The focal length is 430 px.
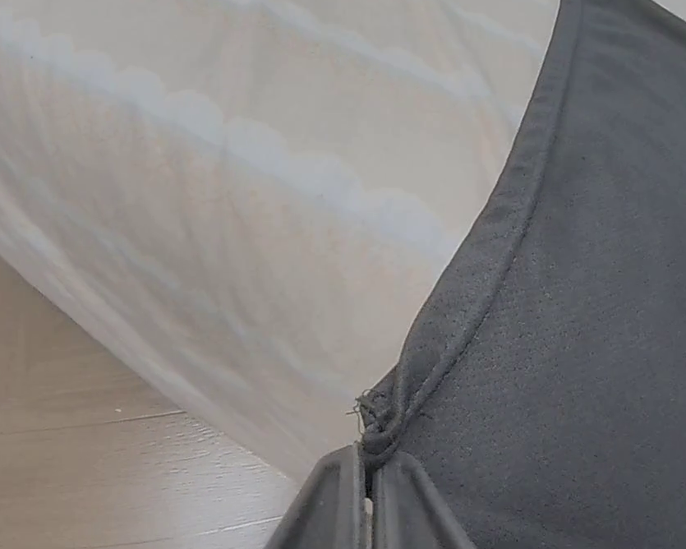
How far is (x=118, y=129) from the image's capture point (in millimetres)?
152

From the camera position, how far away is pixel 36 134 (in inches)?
6.72

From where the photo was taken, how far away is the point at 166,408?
1.613 feet

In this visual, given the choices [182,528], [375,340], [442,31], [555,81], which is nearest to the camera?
[375,340]

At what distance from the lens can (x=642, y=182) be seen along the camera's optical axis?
15.2cm

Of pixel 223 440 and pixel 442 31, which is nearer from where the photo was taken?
pixel 442 31

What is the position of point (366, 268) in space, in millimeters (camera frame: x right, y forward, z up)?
(7, 137, 2)

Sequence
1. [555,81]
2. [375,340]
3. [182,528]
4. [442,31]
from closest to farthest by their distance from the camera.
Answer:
1. [375,340]
2. [555,81]
3. [442,31]
4. [182,528]

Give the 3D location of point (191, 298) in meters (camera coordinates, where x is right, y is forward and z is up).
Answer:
(-0.066, 0.183, -0.011)

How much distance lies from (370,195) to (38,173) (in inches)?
6.90

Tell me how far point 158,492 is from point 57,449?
0.135 metres

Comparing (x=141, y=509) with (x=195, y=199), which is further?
(x=141, y=509)

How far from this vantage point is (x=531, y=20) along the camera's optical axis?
0.216 metres

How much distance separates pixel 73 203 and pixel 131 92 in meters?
0.069

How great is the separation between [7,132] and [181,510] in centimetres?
42.7

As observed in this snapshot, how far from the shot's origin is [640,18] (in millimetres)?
222

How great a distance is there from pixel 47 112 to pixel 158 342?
151mm

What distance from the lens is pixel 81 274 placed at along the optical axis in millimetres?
254

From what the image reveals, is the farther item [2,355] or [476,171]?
[2,355]

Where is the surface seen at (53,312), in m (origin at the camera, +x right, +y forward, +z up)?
(-0.393, 0.521, -0.057)

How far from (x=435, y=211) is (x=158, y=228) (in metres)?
0.108

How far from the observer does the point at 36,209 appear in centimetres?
22.2

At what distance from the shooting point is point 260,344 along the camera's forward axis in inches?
6.93
